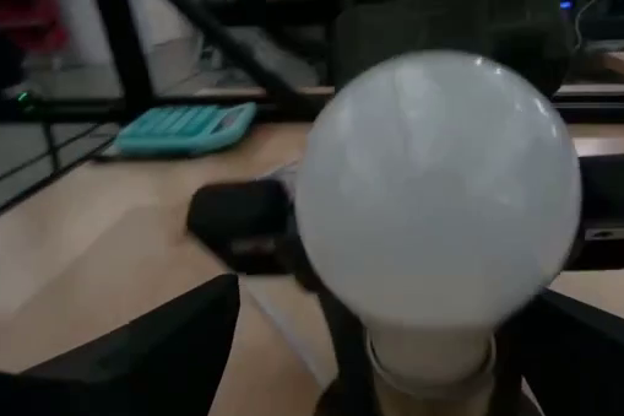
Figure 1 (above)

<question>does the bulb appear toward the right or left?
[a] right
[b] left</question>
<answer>a</answer>
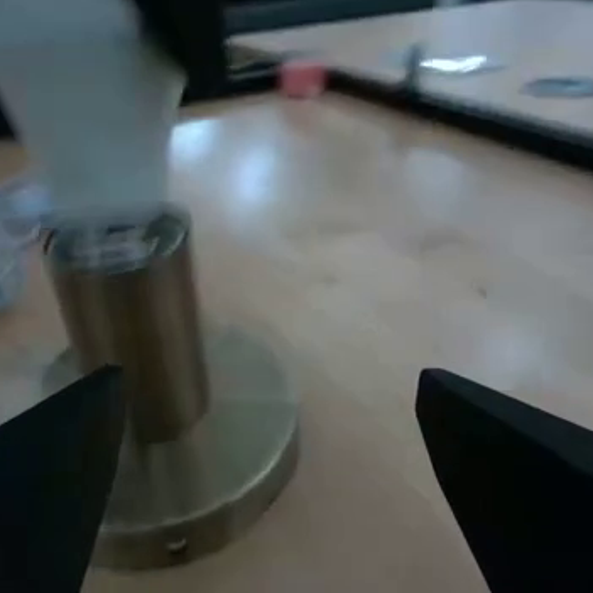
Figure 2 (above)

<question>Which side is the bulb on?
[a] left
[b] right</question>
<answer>a</answer>
